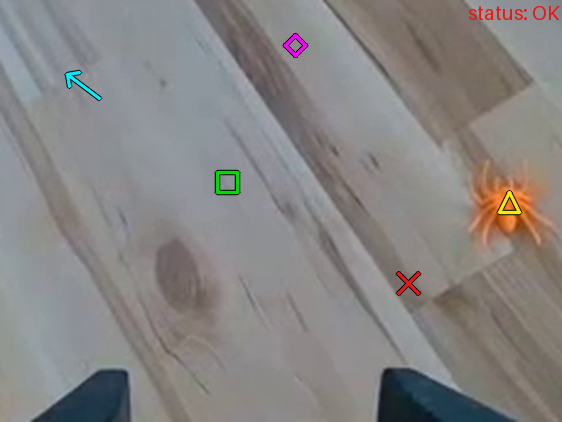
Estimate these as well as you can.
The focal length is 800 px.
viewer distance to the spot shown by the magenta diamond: 0.337 m
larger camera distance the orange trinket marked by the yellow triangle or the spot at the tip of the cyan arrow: the spot at the tip of the cyan arrow
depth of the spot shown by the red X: 0.296 m
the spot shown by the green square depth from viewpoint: 0.320 m
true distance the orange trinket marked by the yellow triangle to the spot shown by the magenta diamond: 0.107 m
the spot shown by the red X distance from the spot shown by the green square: 0.081 m
